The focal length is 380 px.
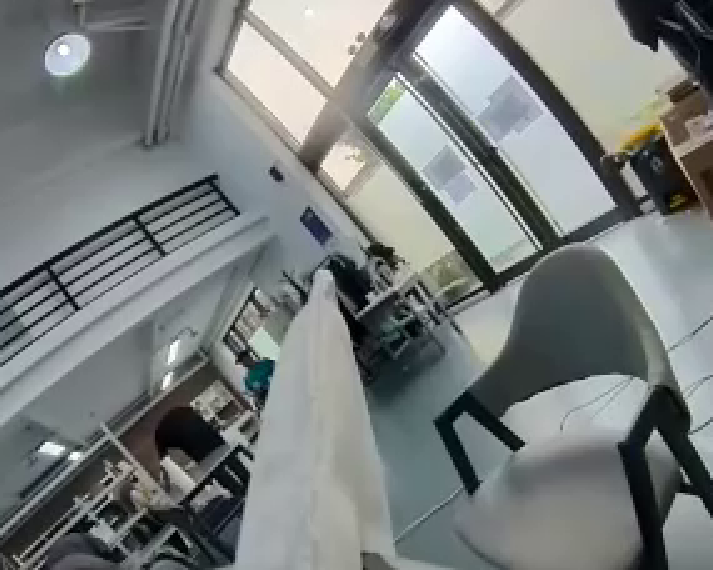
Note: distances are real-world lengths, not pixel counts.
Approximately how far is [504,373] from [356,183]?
13.047 ft

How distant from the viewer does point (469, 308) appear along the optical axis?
4.13 m

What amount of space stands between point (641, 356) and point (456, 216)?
11.628 feet

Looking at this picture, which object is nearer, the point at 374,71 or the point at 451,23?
the point at 451,23

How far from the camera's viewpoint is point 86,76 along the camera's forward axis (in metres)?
4.34

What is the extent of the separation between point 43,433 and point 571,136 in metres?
7.26

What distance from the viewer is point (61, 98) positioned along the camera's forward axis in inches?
169.27

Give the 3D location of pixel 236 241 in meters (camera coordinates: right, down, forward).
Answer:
(-1.564, -0.605, 4.910)

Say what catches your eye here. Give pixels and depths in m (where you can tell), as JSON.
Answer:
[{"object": "cushion", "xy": [316, 563]}, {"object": "chair", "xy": [586, 488], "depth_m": 0.532}]

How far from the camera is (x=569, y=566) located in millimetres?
416

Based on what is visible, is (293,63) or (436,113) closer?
(436,113)

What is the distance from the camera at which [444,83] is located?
3375 millimetres

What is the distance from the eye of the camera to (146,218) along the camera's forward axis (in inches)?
184.08

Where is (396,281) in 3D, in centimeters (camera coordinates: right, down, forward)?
(40.4, -4.4, 386.2)

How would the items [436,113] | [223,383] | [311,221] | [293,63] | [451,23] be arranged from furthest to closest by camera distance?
1. [223,383]
2. [311,221]
3. [293,63]
4. [436,113]
5. [451,23]

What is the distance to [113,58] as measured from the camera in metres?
4.49

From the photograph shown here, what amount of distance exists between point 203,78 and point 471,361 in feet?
15.71

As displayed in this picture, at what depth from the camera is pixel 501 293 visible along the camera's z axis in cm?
376.1
